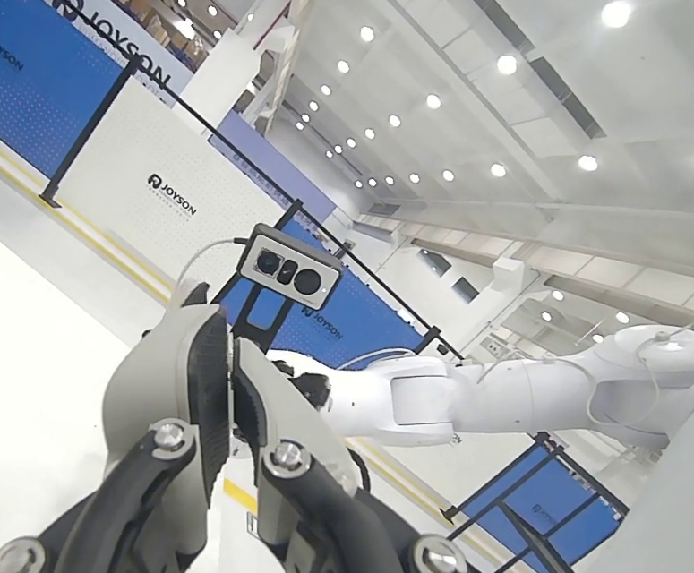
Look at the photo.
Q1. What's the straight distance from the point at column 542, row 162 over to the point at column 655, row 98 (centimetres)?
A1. 182 cm

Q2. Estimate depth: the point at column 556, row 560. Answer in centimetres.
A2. 188 cm

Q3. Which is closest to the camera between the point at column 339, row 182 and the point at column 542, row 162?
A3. The point at column 542, row 162

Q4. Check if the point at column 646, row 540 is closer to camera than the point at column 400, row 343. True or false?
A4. True

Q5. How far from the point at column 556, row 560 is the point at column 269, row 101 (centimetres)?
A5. 685 cm

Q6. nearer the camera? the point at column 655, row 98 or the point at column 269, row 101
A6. The point at column 655, row 98

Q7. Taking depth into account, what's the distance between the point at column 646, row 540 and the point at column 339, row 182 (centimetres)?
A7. 764 cm

